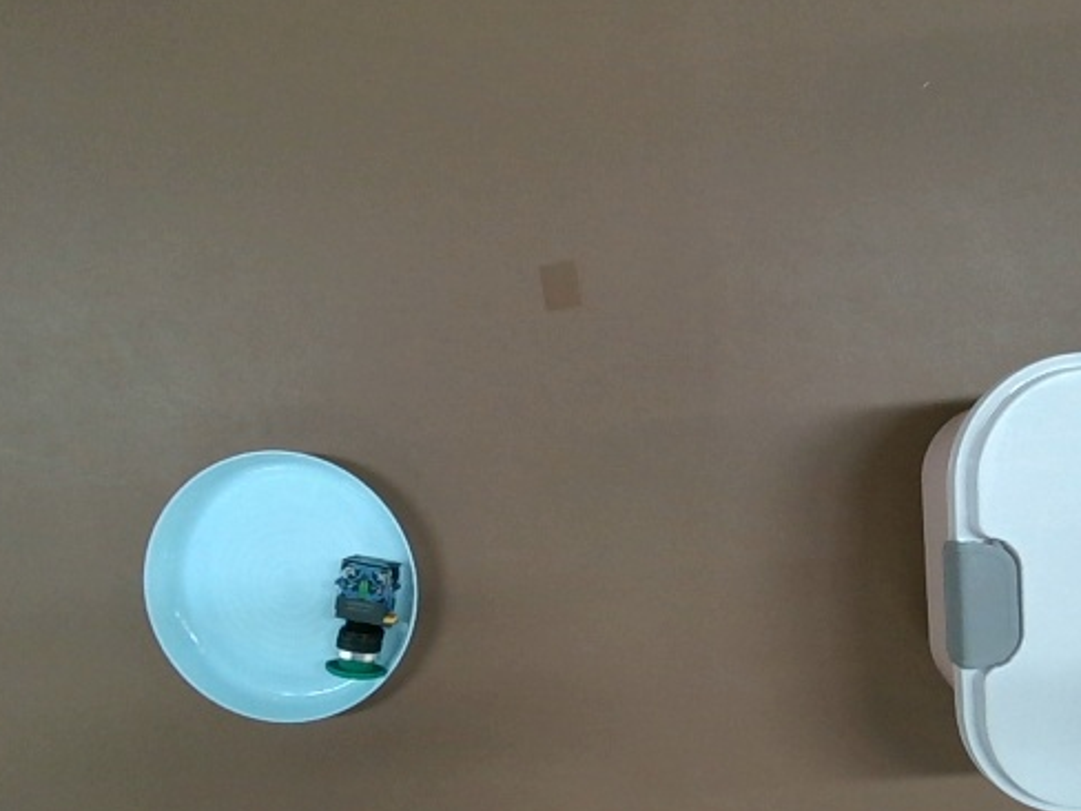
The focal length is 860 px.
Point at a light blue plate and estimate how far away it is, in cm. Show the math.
Location: (251, 543)
Edges: (280, 453), (280, 721)
Size in pixels = 721 - 453 = 268 px
True size: about 18.4 cm
Depth = focal length * true size / size in pixels = 860 * 18.4 / 268 = 59.0 cm
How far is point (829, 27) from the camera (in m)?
0.54
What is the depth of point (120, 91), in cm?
55.5
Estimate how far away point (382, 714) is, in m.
0.60
